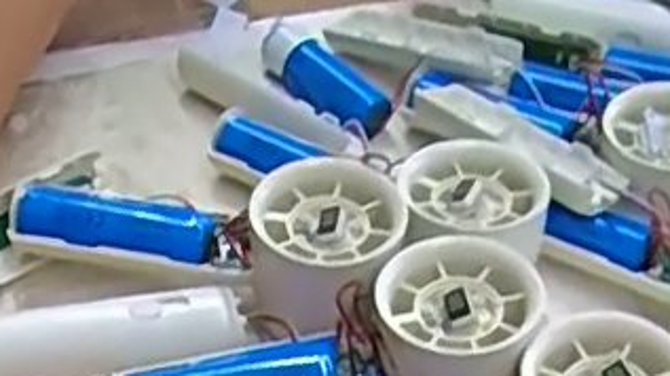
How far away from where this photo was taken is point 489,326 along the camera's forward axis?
41.6 centimetres

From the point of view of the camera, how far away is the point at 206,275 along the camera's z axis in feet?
1.487

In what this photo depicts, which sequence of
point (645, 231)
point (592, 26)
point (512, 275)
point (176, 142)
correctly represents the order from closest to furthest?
point (512, 275), point (645, 231), point (176, 142), point (592, 26)

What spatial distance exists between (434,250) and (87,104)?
201mm

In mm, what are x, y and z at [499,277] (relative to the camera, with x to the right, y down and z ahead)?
(59, 32, 427)

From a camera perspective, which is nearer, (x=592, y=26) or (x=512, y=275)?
(x=512, y=275)

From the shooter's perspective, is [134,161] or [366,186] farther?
[134,161]

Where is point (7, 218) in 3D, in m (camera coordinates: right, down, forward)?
(-0.128, 0.012, 0.471)

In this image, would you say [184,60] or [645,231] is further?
[184,60]

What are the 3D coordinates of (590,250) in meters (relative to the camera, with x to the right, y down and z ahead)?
(0.103, 0.025, 0.483)

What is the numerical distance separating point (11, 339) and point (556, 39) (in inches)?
11.66

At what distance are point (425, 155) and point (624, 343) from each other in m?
0.115

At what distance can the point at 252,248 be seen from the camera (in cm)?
45.1

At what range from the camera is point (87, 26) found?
23.42 inches

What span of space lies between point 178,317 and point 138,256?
3.1 centimetres

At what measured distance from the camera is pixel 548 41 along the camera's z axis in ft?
1.906

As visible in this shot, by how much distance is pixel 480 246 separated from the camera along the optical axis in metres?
0.432

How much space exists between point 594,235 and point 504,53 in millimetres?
120

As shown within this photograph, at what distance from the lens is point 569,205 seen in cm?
46.7

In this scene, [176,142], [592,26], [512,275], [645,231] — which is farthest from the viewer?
[592,26]

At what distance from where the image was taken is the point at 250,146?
1.706 ft

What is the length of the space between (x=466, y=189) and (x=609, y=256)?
0.067 metres

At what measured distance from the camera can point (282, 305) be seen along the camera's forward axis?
44.1 cm
